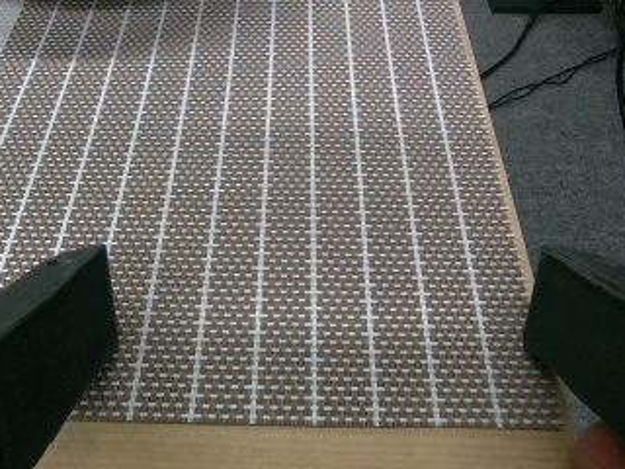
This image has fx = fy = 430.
- What distance separates the point at <346, 61> from the camera (cm)?
- Looks like 13.8 cm.
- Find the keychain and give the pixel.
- I don't see a keychain.
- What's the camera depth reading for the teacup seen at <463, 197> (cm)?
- I'd need a view that shows the teacup, and this one doesn't.
- Are the camera and the point at <483, 448> more than 20 cm apart? (Y/N)
- N
